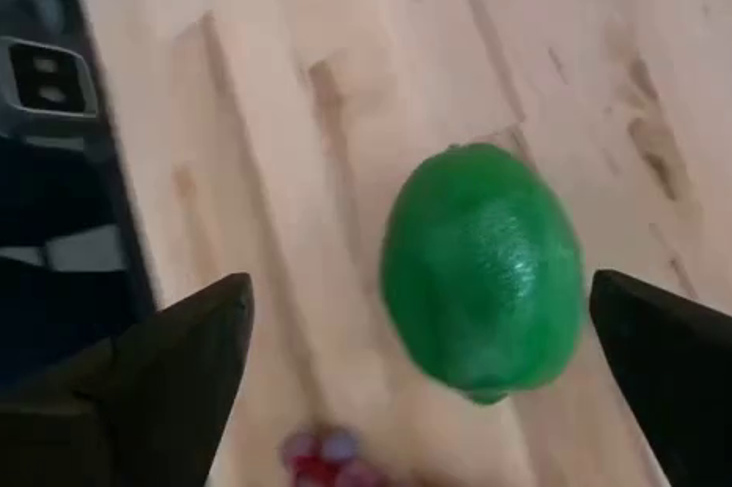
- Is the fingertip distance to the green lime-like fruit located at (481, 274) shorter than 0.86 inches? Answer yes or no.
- No.
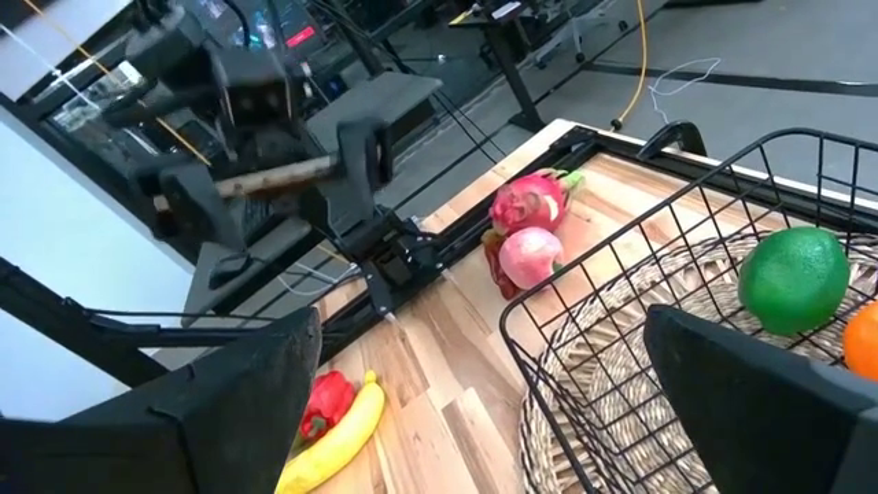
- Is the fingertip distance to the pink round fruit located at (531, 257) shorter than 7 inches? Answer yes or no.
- No.
